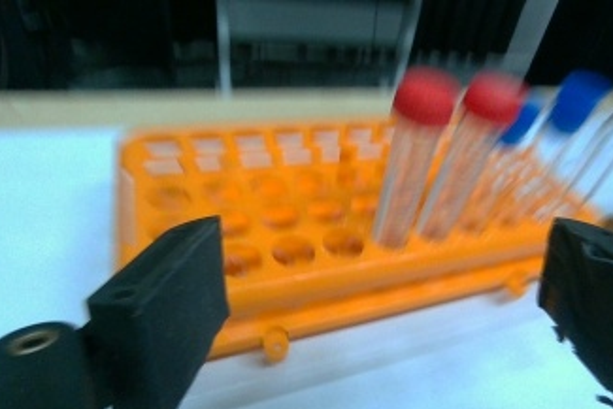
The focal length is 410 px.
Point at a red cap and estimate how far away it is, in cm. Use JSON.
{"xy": [427, 93], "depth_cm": 14.3}
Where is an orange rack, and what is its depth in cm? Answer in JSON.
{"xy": [285, 178], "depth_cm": 21.0}
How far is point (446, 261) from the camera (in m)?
0.19
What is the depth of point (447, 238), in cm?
19.4
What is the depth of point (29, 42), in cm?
113.4
